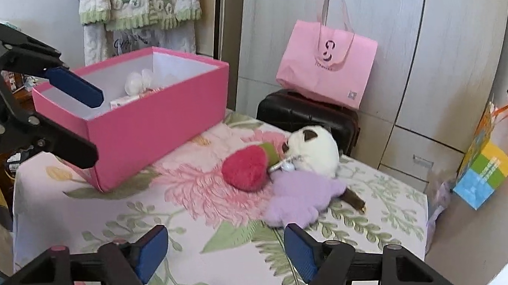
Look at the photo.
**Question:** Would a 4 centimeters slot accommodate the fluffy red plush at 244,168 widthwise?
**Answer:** No

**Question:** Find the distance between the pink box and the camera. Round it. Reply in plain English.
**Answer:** 35 centimeters, roughly.

